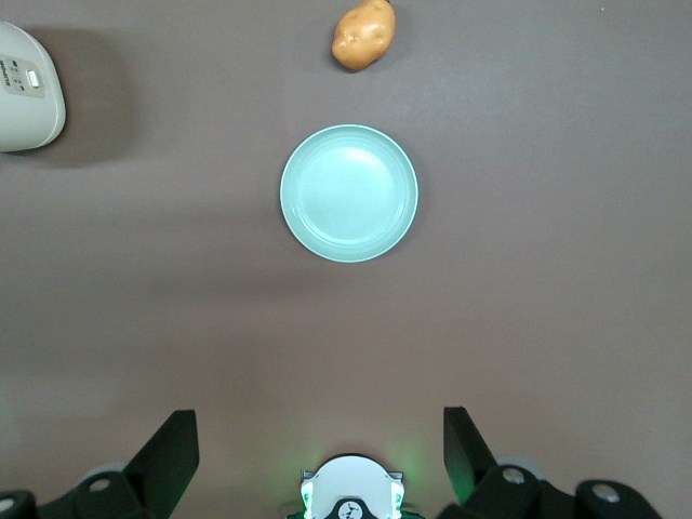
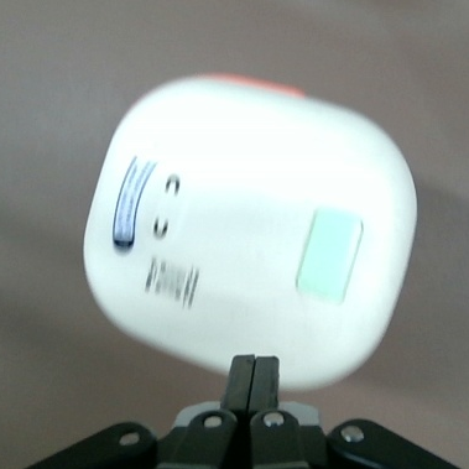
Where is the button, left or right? right
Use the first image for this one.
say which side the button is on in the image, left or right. left
